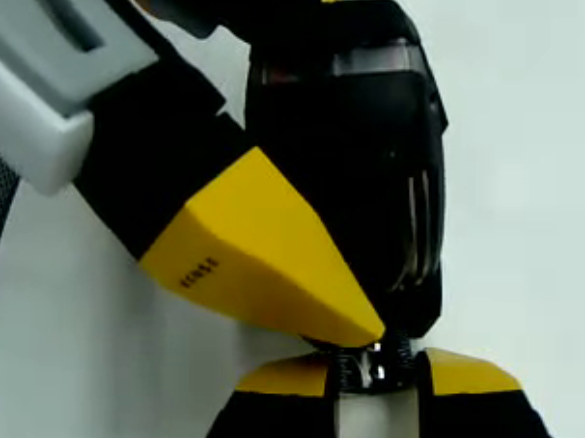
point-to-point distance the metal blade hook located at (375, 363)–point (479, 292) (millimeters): 47
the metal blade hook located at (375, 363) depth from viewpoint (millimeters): 118
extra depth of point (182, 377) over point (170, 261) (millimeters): 69
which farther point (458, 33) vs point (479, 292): point (458, 33)
